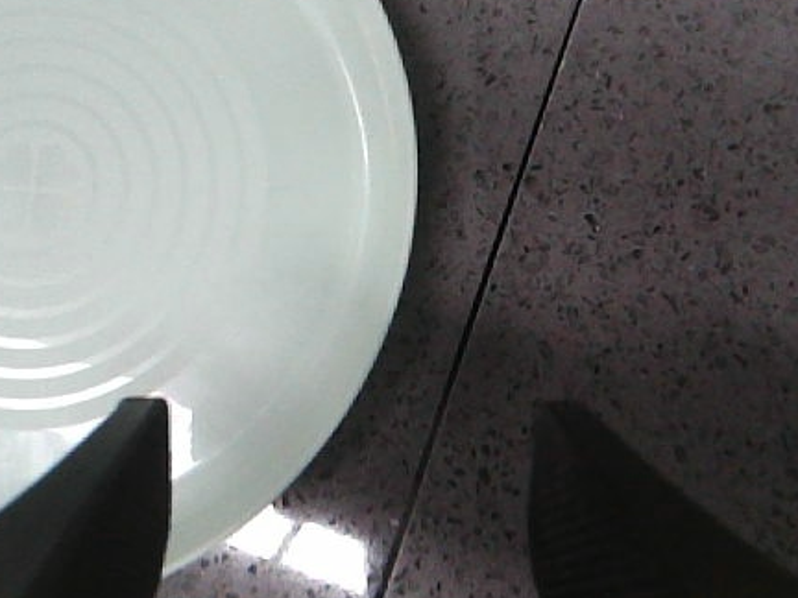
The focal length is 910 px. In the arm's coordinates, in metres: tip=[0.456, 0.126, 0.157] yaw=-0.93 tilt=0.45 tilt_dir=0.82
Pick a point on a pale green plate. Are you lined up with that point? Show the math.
Pale green plate: pixel (47, 194)
Spot straight below the gripper: (382, 391)
Gap right in the image ≈ -0.085 m
Gap up in the image ≈ 0.047 m
Image right, in the arm's axes = (cos(yaw), sin(yaw)) = (cos(-0.93), sin(-0.93)) = (0.598, -0.802)
Image up, in the arm's axes = (-sin(yaw), cos(yaw)) = (0.802, 0.598)
Move = gap right · image right + gap up · image up = -0.085 · (0.598, -0.802) + 0.047 · (0.802, 0.598) = (-0.013, 0.096) m
Goal = tip + move = (0.456, 0.126) + (-0.013, 0.096) = (0.443, 0.222) m
Distance to move = √((-0.013)² + 0.096²) = 0.097 m
Lined up (within 0.02 m)? 0.097 ≥ 0.02, so no
